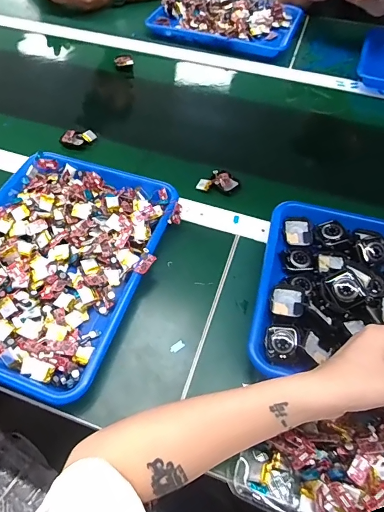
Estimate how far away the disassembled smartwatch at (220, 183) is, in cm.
57.9
